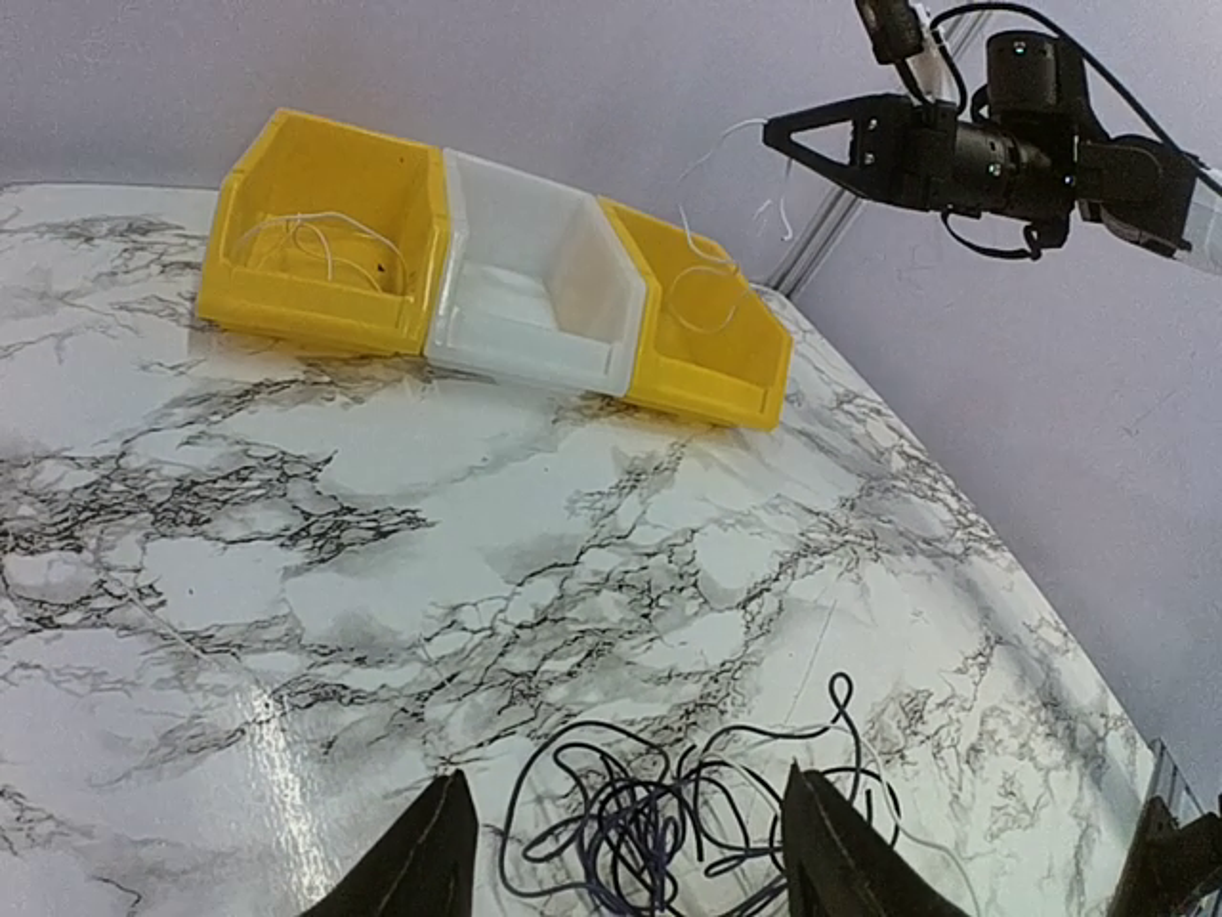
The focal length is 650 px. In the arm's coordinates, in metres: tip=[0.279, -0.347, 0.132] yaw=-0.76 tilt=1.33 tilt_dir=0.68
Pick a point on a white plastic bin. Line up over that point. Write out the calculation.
White plastic bin: pixel (541, 304)
Spot straight below the gripper: (446, 911)
Gap right in the image ≈ -0.006 m, ignoring height (the point only appears right of the landing spot because of the viewpoint)
Gap up in the image ≈ 0.393 m
Image right, in the arm's axes = (cos(yaw), sin(yaw)) = (cos(-0.76), sin(-0.76)) = (0.725, -0.689)
Image up, in the arm's axes = (-sin(yaw), cos(yaw)) = (0.689, 0.725)
Move = gap right × image right + gap up × image up = -0.006 × (0.725, -0.689) + 0.393 × (0.689, 0.725) = (0.266, 0.289) m
Goal = tip + move = (0.279, -0.347) + (0.266, 0.289) = (0.545, -0.058) m
Distance to move = √(0.266² + 0.289²) = 0.393 m
Lined up before moving (within 0.02 m)? 0.393 ≥ 0.02, so no
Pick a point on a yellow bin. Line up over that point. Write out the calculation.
Yellow bin: pixel (308, 297)
Spot straight below the gripper: (446, 911)
Gap right in the image ≈ -0.130 m
Gap up in the image ≈ 0.234 m
Image right, in the arm's axes = (cos(yaw), sin(yaw)) = (cos(-0.76), sin(-0.76)) = (0.725, -0.689)
Image up, in the arm's axes = (-sin(yaw), cos(yaw)) = (0.689, 0.725)
Move = gap right × image right + gap up × image up = -0.130 × (0.725, -0.689) + 0.234 × (0.689, 0.725) = (0.067, 0.259) m
Goal = tip + move = (0.279, -0.347) + (0.067, 0.259) = (0.346, -0.088) m
Distance to move = √(0.067² + 0.259²) = 0.268 m
Lined up before moving (within 0.02 m)? 0.268 ≥ 0.02, so no
